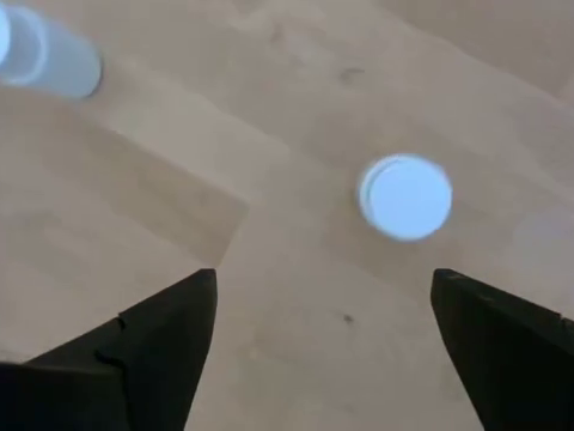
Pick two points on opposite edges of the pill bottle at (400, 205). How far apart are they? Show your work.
Physical size ~ 3.9 cm
Endpoints: (387, 236), (422, 158)
Apparent size = sqrt((422 - 387)**2 + (236 - 158)**2) = 85 px
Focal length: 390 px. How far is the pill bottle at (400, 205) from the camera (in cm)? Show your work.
Distance = focal length * physical size / apparent size = 390 * 3.9 / 85 = 17.9 cm
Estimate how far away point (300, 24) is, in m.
0.241
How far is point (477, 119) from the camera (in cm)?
23.5
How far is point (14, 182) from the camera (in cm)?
27.6
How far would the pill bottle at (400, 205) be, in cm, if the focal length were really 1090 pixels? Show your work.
Distance = focal length * physical size / apparent size = 1090 * 3.9 / 85 = 50.0 cm
